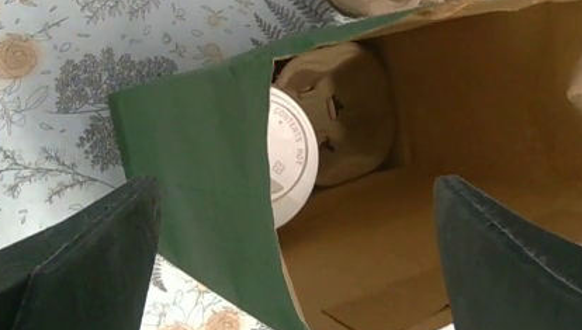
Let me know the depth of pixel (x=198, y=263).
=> Roughly 316 mm from the viewpoint.
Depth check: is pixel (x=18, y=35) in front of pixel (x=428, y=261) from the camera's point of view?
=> No.
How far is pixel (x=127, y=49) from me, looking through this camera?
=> Pixel (x=127, y=49) sits about 442 mm away.
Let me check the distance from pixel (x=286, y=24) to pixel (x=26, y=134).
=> About 219 mm apart.
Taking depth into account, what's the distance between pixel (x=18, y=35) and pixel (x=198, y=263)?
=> 216 mm
